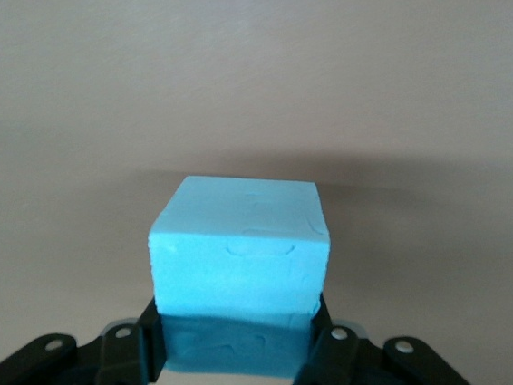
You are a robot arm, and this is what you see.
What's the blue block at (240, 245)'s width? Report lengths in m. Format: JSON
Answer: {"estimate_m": 0.060}
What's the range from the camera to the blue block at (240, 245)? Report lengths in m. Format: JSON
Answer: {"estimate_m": 0.116}
